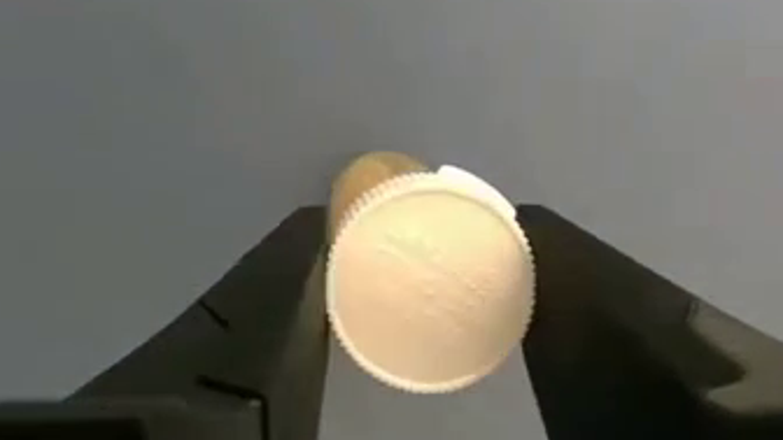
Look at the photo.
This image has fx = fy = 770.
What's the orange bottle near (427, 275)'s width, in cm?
About 2.5cm
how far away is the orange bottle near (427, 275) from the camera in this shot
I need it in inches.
About 3.5in
